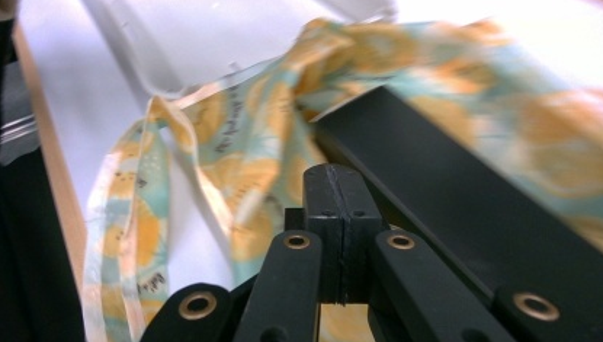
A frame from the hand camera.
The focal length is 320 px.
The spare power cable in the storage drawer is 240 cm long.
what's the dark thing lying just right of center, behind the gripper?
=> a long black box-like object
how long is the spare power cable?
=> 240 cm
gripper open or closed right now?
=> closed
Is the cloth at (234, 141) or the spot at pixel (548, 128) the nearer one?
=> the spot at pixel (548, 128)
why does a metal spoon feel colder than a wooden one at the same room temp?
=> Metal conducts heat away from your hand faster than wood does.
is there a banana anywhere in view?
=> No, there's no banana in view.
